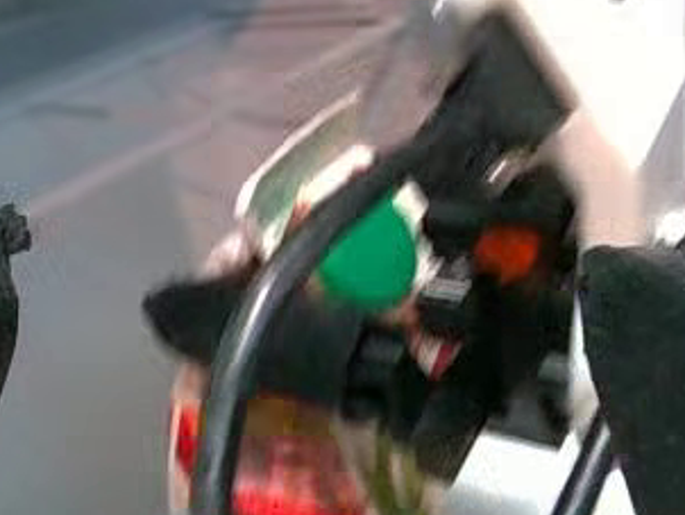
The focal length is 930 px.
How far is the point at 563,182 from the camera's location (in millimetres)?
178

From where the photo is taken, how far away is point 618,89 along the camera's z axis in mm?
175

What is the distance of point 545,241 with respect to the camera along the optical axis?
180mm

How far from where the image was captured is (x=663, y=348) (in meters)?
0.089

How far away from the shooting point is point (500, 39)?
165 millimetres

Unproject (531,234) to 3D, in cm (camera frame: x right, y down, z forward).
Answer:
(3.5, -0.5, 18.1)

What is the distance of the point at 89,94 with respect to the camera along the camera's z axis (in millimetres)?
382

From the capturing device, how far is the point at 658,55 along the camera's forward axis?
187 mm

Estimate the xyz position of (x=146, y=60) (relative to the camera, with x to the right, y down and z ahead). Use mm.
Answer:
(-93, -94, 424)

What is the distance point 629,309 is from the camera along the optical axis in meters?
0.095

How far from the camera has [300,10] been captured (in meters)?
0.414

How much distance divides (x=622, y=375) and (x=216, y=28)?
0.374 meters

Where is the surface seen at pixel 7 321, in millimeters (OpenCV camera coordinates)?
(-34, 7, 91)

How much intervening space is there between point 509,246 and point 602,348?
83mm
